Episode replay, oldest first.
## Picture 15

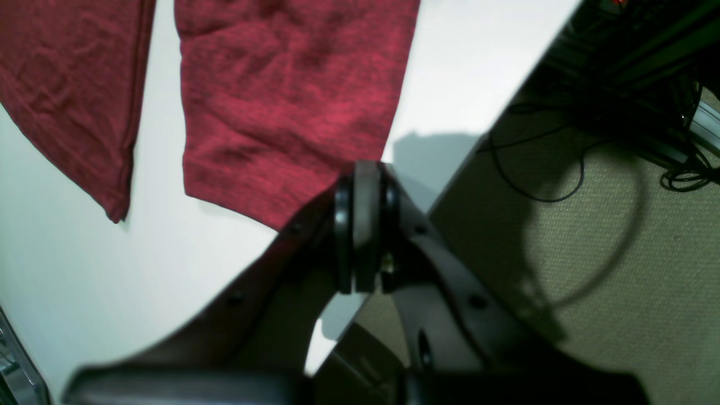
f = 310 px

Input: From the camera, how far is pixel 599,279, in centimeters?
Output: 71 centimetres
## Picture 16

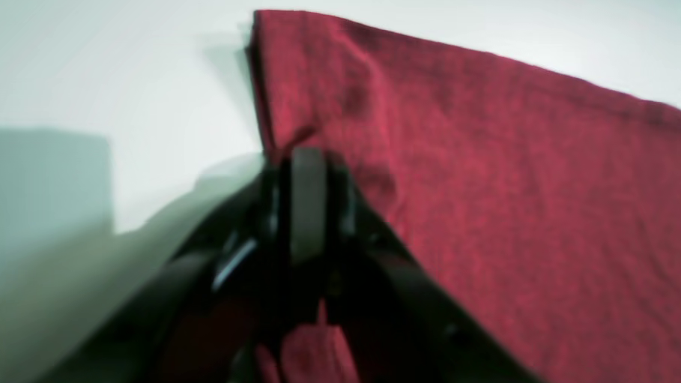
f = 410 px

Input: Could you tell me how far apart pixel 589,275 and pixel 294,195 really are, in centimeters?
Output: 15 centimetres
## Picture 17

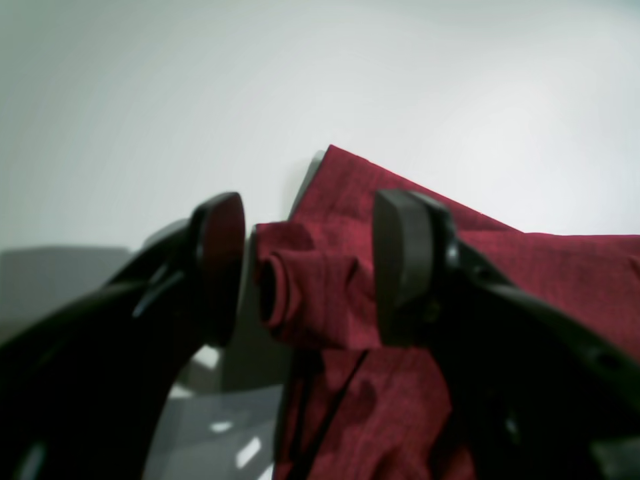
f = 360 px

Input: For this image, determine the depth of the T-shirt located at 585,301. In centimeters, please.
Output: 21 centimetres
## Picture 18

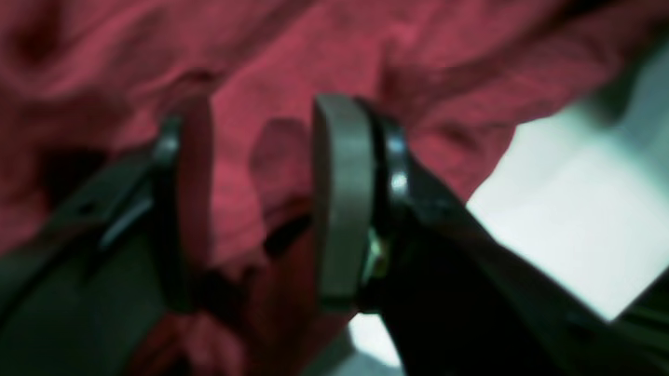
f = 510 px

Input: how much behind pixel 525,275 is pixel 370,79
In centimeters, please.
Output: 7 centimetres
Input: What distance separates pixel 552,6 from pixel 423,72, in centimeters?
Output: 4 centimetres
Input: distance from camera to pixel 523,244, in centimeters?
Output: 15 centimetres
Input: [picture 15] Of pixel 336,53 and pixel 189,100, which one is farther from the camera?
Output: Pixel 189,100
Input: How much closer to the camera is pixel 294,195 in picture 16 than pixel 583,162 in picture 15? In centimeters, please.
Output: 57 centimetres
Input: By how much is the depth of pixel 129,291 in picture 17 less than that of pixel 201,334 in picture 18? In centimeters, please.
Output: 5 centimetres
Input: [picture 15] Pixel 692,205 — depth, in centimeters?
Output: 62 centimetres
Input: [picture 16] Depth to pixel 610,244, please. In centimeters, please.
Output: 19 centimetres
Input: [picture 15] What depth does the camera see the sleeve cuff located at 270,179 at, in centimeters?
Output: 16 centimetres
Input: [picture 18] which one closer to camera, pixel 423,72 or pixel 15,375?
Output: Pixel 15,375
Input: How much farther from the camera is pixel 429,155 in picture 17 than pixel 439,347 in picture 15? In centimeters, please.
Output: 15 centimetres
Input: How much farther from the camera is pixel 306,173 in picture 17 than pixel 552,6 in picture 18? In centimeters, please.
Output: 4 centimetres
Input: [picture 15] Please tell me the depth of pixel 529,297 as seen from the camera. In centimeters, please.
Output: 78 centimetres
